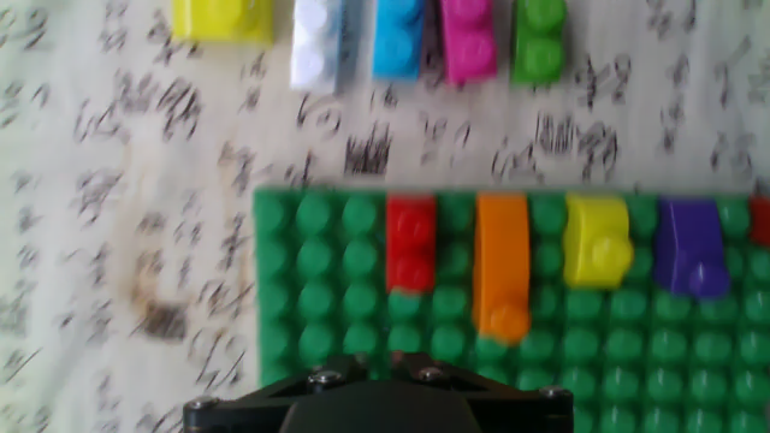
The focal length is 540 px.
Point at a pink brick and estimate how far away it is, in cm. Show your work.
Location: (463, 52)
Edges: (444, 43), (494, 39)
Span in pixels = sqrt((494 - 444)**2 + (43 - 39)**2) = 50 px
Actual span ~ 3.2 cm
Depth = focal length * actual span / span in pixels = 540 * 3.2 / 50 = 34.6 cm
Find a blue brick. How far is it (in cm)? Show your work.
Location: (407, 49)
Edges: (374, 37), (421, 40)
Span in pixels = sqrt((421 - 374)**2 + (40 - 37)**2) = 47 px
Actual span ~ 3.0 cm
Depth = focal length * actual span / span in pixels = 540 * 3.0 / 47 = 34.5 cm
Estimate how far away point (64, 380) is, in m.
0.424
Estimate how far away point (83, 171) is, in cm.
39.8
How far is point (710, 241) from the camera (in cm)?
35.9
